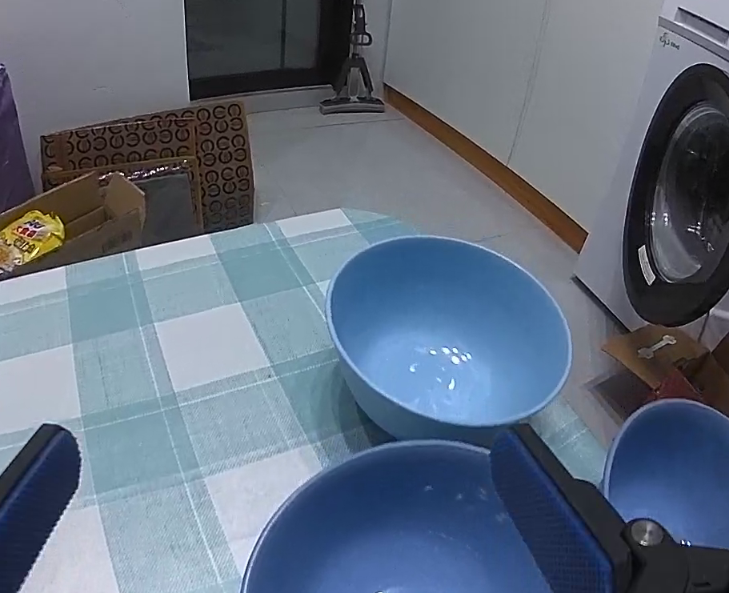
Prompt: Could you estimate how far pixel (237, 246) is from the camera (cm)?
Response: Approx. 47.8 cm

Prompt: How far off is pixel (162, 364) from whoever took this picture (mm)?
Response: Approx. 358 mm

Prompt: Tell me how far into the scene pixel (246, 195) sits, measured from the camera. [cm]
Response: Approx. 118.4 cm

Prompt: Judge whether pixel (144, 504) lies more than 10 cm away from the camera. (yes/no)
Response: Yes

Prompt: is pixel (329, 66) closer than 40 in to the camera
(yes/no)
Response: No

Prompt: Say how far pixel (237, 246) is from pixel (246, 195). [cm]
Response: Approx. 75.3 cm

